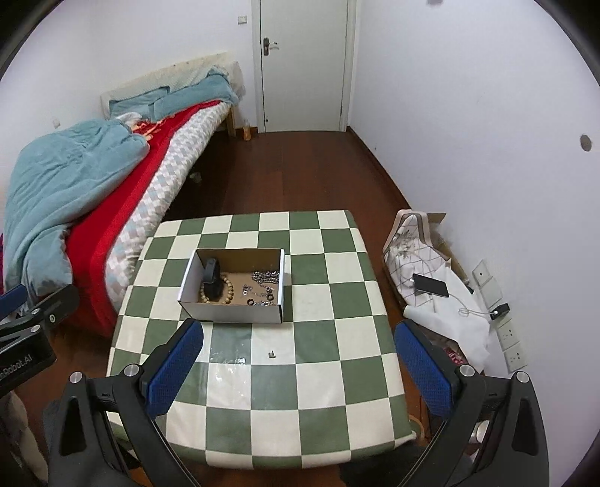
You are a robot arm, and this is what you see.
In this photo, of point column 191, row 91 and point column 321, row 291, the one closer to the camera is point column 321, row 291.
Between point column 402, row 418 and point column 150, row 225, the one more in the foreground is point column 402, row 418.
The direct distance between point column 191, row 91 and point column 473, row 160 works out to 2.01 m.
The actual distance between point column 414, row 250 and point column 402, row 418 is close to 0.68 m.
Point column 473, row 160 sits 0.65 m from the camera.
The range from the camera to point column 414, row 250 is 0.83 m.
